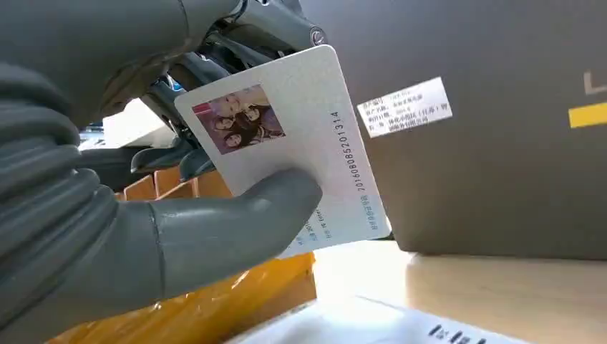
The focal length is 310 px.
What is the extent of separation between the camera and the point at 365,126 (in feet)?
0.82

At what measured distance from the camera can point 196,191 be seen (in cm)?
15.8

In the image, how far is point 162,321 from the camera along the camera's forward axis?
133 millimetres

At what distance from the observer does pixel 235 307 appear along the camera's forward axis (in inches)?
6.38

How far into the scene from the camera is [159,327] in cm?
13.2

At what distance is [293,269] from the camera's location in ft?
0.65

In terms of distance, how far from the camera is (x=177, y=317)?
0.454 feet

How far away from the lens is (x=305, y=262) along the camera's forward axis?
20.9 centimetres
